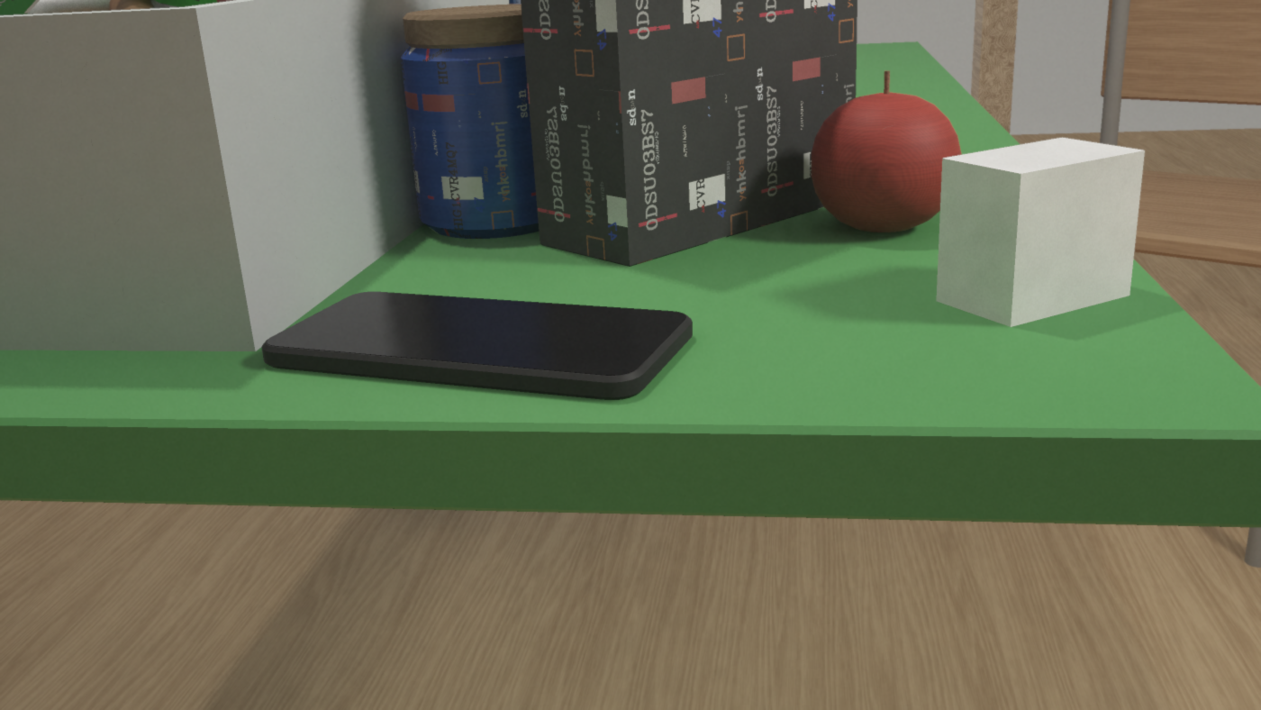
Looking through the camera, the jar at pixel x=470, y=121 is about 53.2 centimeters away.
From the viewpoint of this photo, the block at pixel x=1038, y=228 is 39.3 centimeters away.
Pixel x=431, y=354 appears at a camera distance of 38.0 centimeters.
Pixel x=1144, y=564 is at a depth of 163.3 centimeters.
Seen from the camera, pixel x=1162, y=667 lies at a depth of 141.1 centimeters.
The depth offset of pixel x=604, y=519 relative to pixel x=95, y=294 is 142.1 centimeters.
distance from the jar at pixel x=470, y=121 to the phone at pixel x=485, y=343 is roughly 18.1 centimeters
